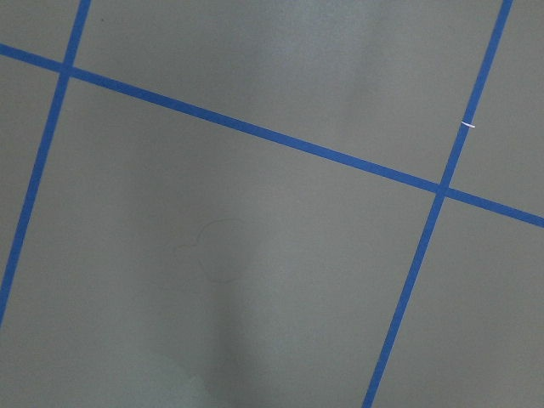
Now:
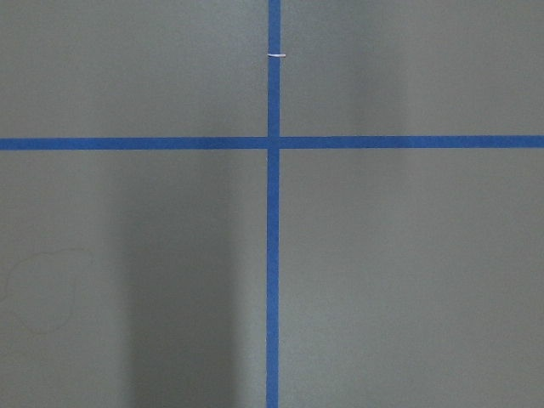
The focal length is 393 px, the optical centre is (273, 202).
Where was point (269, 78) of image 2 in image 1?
[455, 140]
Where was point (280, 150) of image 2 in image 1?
[445, 198]
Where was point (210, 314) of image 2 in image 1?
[352, 304]
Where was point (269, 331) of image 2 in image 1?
[391, 329]
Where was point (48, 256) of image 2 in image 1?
[240, 224]
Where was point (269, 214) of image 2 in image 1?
[420, 243]
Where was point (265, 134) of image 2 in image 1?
[438, 182]
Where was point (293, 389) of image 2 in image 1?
[394, 375]
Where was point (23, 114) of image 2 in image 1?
[255, 104]
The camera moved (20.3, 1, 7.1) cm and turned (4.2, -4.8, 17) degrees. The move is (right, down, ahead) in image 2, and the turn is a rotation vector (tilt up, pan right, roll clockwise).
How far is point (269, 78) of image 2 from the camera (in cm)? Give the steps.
Same point in image 1: (455, 140)
Lens distortion: small
Without the rotation = (455, 140) rotated by (-4.2, 4.8, -17) degrees = (470, 110)
Shift in x = 470 − 269 = 201 px
Pixels from centre = 470 − 273 = 197 px
Depth = (focal length × move right − pixels from centre × move ahead) ÷ shift = (393 × 20.3 − 197 × 7.1) ÷ 201 = (7977.9 − 1398.7) ÷ 201 = 6579.2 ÷ 201 = 32.7 cm
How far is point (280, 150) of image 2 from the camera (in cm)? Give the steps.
Same point in image 1: (445, 198)
Lens distortion: small
Without the rotation = (445, 198) rotated by (-4.2, 4.8, -17) degrees = (480, 170)
Shift in x = 480 − 280 = 200 px
Pixels from centre = 480 − 273 = 207 px
Depth = (focal length × move right − pixels from centre × move ahead) ÷ shift = (393 × 20.3 − 207 × 7.1) ÷ 200 = (7977.9 − 1469.7) ÷ 200 = 6508.2 ÷ 200 = 32.5 cm
